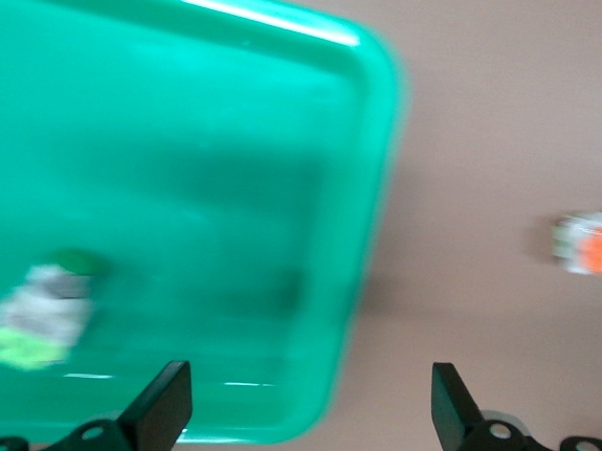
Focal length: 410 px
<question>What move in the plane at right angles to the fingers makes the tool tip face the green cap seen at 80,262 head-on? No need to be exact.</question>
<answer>14 cm left, 3 cm up</answer>
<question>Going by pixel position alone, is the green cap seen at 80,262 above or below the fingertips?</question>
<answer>above</answer>
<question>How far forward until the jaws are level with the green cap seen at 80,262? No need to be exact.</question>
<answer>8 cm</answer>
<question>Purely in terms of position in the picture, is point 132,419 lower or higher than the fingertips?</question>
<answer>lower</answer>
